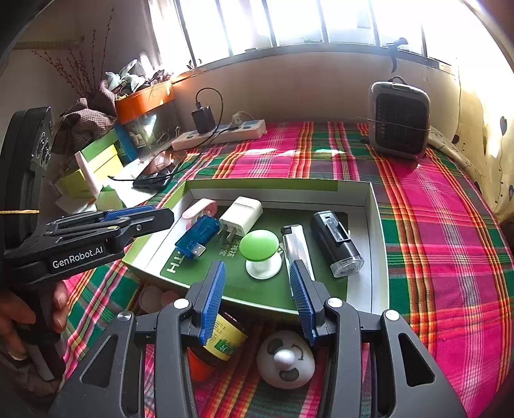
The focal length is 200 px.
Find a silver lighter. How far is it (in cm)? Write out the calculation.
Pixel: (296, 246)
Opposite edges: (286, 256), (308, 251)
Apparent size = sqrt((308 - 286)**2 + (256 - 251)**2) = 23 px
Physical size ~ 2.1 cm
Depth = focal length * physical size / apparent size = 200 * 2.1 / 23 = 18.3 cm
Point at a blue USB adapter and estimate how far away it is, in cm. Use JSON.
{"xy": [198, 235], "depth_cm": 21.1}
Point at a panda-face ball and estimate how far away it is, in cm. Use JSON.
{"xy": [286, 360], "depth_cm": 10.0}
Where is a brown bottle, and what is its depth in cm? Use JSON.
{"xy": [222, 344], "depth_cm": 11.0}
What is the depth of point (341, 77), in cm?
38.2
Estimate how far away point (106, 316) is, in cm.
16.1
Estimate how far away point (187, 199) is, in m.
0.276
